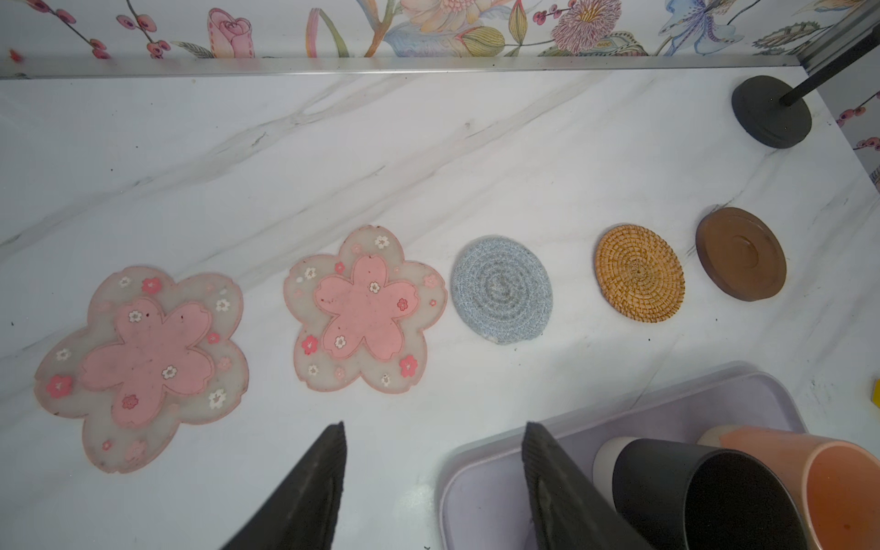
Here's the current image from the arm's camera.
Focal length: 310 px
Straight-line range from the fingertips to the grey ringed woven coaster @ <502, 293>: 23 centimetres.
The outer pink flower coaster @ <151, 369> lies to the gripper's left.
For the fingertips to be even with the outer pink flower coaster @ <151, 369>, the arm must advance 13 centimetres.
